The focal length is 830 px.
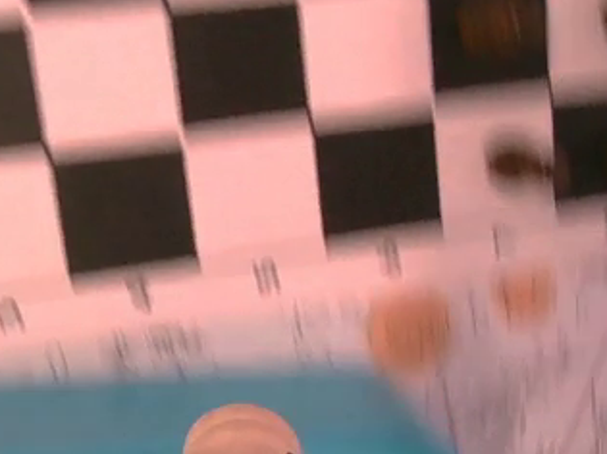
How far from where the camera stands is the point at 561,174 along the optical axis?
10.21 inches

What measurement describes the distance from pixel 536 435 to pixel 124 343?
0.138 metres

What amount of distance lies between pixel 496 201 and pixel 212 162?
0.087 m

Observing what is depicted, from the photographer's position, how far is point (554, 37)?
0.822 ft

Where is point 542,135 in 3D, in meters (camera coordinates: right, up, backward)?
(0.071, 0.027, -0.255)

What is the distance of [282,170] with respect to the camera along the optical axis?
238mm

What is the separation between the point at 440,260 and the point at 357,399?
50mm

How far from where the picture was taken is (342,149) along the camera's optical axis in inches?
9.48

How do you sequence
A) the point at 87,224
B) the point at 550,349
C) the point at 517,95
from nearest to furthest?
the point at 87,224 → the point at 517,95 → the point at 550,349

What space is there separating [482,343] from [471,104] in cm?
7.5

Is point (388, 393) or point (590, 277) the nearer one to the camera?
point (388, 393)

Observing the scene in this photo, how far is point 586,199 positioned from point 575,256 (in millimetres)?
18

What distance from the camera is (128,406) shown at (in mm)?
223

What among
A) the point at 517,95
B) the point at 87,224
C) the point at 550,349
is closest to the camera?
the point at 87,224

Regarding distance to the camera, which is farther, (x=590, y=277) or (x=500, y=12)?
(x=590, y=277)

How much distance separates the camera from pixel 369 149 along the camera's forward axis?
243mm

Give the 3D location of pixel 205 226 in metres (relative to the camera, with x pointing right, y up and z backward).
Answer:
(-0.028, 0.000, -0.235)

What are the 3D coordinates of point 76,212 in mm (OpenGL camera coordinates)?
(-63, 4, -226)

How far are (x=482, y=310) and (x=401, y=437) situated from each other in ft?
0.206

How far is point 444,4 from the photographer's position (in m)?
0.240

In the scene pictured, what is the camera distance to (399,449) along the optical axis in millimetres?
209

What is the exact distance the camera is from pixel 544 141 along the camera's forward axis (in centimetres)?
25.6
